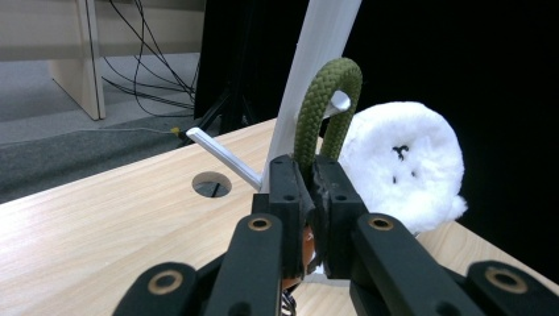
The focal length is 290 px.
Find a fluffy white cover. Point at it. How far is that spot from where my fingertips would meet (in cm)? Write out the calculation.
Where the fingertips would meet: at (303, 177), depth ≈ 11.4 cm
Fluffy white cover: at (406, 181), depth ≈ 27.9 cm
Forward = object depth - fingertip depth = 27.9 - 11.4 = 16.5 cm
Right of the fingertips ≈ 11.5 cm
Down from the fingertips ≈ 1.5 cm
Total distance = √(forward² + right² + down²) = √(16.5² + 11.5² + 1.5²) = 20.2 cm
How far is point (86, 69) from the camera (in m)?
1.344
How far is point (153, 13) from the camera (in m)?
1.364
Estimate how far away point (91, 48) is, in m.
1.279
